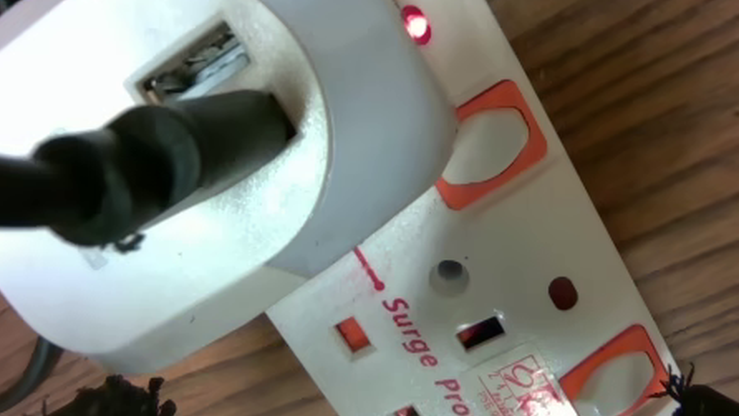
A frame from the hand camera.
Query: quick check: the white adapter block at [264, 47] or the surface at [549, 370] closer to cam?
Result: the white adapter block at [264, 47]
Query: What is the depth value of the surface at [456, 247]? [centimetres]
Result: approx. 9.6 cm
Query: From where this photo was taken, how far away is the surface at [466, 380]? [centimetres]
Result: approx. 10.3 cm
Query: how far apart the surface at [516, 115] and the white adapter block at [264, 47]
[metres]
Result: approx. 0.050 m
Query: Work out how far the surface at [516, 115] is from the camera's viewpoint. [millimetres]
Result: approx. 93 mm
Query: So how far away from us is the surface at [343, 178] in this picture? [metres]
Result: approx. 0.063 m
